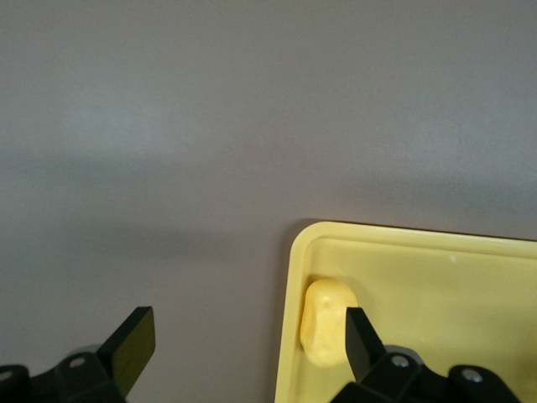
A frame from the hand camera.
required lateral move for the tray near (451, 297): right
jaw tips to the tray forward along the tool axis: 172 millimetres
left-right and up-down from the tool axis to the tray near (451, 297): 200 millimetres to the right; 50 millimetres down
